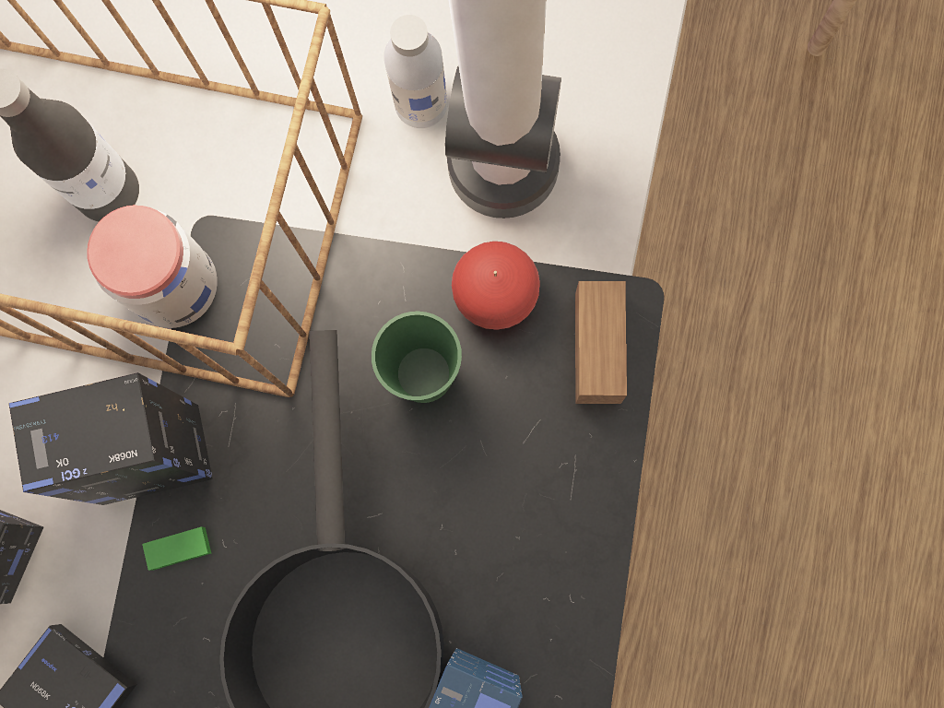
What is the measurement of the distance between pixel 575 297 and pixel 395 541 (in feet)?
0.867

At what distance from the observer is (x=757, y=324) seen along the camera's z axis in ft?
5.574

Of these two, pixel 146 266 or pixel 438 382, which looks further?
pixel 438 382

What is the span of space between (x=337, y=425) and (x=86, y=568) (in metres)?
0.276

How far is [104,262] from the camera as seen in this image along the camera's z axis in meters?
0.930

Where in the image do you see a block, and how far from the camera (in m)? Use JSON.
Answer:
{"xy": [600, 342], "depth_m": 0.978}

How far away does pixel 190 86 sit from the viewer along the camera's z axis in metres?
1.078

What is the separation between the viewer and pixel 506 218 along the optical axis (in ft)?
3.454

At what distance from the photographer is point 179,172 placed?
1069 mm

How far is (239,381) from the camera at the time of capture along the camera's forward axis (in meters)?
1.022

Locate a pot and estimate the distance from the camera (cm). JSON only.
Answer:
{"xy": [331, 602], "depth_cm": 99.1}

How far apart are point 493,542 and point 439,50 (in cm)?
41.7

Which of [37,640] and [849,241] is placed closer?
[37,640]

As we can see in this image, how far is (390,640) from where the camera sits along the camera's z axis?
984 mm

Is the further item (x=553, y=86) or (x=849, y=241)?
(x=849, y=241)

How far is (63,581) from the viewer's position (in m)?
1.004

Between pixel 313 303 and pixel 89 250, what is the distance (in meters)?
0.197

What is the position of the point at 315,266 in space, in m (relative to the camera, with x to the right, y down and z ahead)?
(-0.140, -0.078, 1.049)

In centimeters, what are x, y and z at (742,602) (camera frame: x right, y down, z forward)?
(37.7, 34.6, 162.8)
